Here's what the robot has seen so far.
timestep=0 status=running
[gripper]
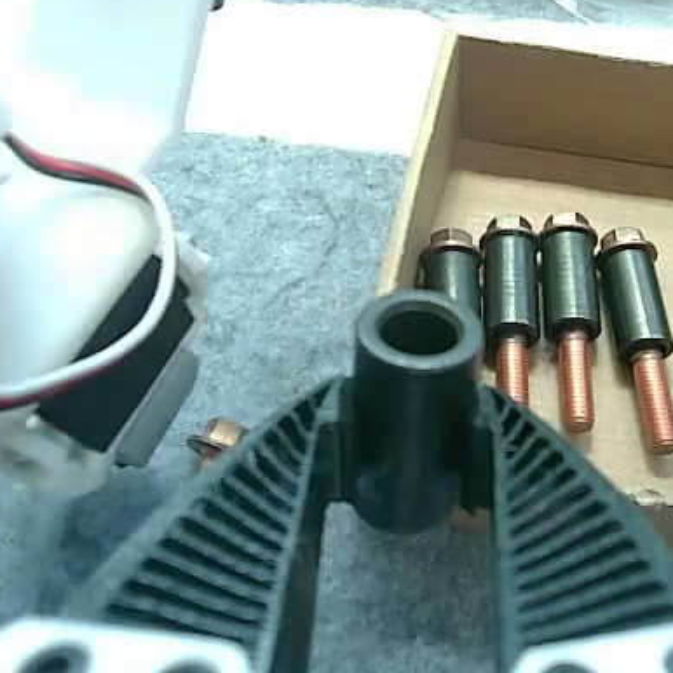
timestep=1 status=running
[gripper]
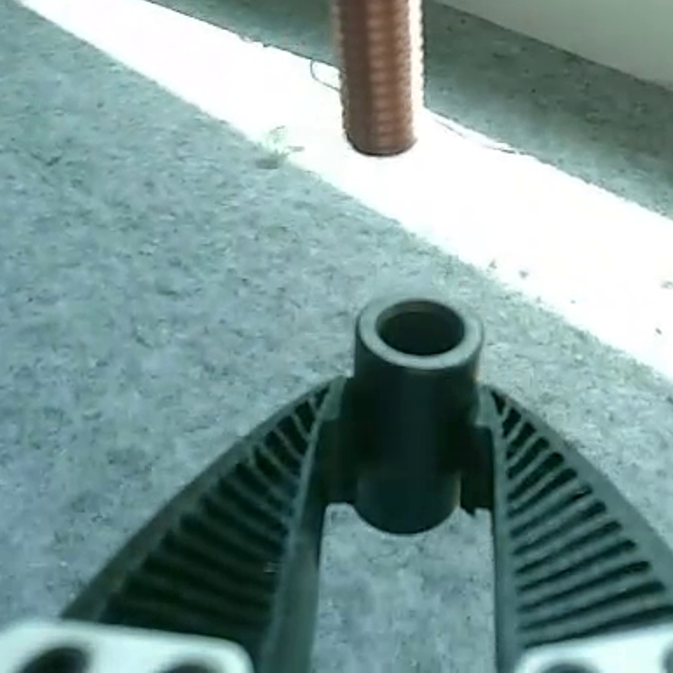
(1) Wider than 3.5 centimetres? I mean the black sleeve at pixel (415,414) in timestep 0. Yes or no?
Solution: No
